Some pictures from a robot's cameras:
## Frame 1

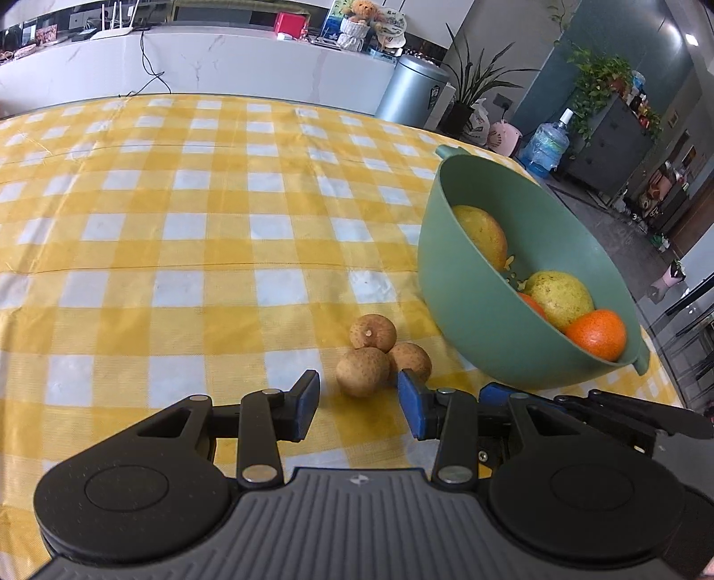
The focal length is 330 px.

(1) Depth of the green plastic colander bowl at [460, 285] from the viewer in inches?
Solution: 6.7
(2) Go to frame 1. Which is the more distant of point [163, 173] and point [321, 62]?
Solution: point [321, 62]
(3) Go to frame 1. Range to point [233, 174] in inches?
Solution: 10.0
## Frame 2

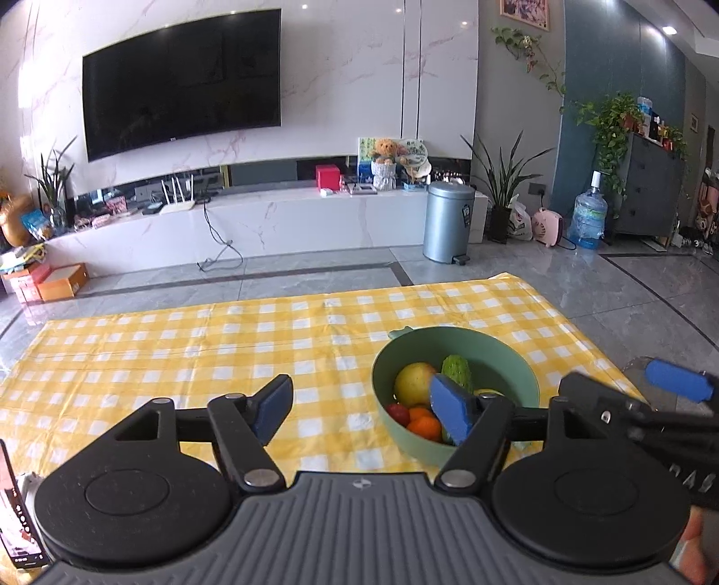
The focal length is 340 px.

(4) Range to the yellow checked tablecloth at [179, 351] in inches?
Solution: 19.9
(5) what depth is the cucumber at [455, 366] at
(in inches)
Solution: 15.2
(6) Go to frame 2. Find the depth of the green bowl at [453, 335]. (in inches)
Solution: 17.4
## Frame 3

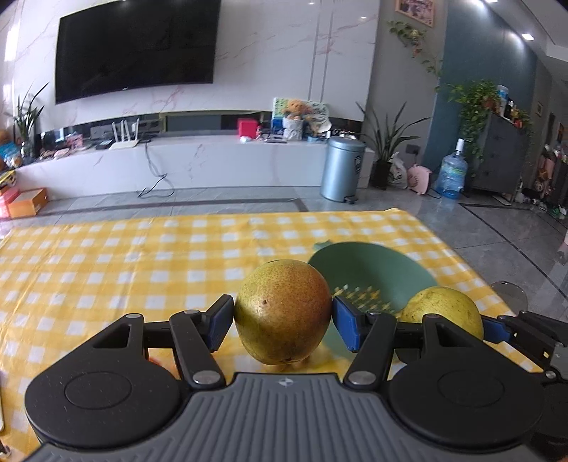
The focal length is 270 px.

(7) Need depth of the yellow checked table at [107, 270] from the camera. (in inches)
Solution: 15.4
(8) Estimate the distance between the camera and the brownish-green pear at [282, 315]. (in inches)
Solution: 5.0
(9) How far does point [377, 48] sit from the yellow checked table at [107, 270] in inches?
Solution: 90.5
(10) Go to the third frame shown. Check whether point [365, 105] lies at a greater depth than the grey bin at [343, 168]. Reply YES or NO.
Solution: YES
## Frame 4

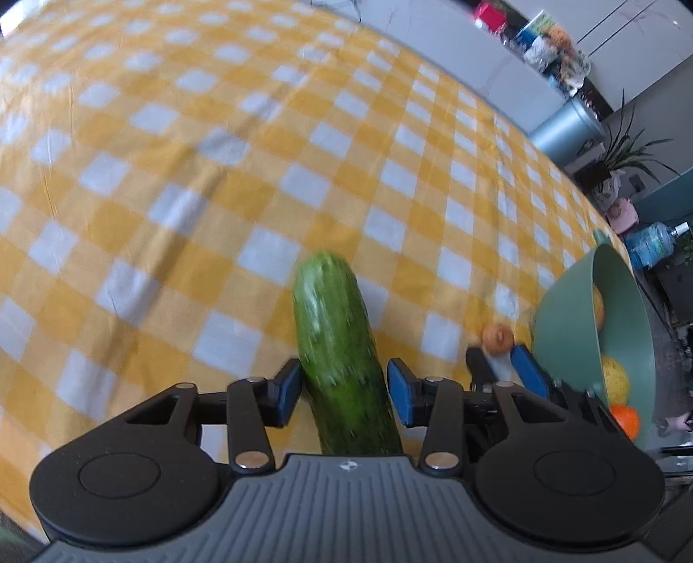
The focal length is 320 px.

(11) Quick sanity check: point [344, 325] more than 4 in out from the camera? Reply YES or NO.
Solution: YES
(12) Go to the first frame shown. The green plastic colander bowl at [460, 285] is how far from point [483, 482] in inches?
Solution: 4.9
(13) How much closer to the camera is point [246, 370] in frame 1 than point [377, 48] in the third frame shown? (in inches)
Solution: 58.9
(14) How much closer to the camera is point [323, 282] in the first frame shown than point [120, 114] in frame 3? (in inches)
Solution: 49.5
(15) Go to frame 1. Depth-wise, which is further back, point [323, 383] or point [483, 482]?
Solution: point [323, 383]
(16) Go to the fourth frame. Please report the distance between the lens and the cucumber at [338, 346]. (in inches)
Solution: 5.3
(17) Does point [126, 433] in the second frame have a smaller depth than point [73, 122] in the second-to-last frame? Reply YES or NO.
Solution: YES
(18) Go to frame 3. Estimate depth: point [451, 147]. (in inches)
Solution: 89.2
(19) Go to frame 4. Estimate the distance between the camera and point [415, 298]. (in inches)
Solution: 8.5
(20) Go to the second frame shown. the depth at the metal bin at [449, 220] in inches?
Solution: 64.1
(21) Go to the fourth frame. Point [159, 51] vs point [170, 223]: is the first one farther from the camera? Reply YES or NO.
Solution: YES
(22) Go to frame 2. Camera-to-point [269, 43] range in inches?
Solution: 51.7
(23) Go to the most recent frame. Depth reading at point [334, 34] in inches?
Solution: 11.7
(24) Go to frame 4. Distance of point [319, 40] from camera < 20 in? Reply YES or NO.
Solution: YES
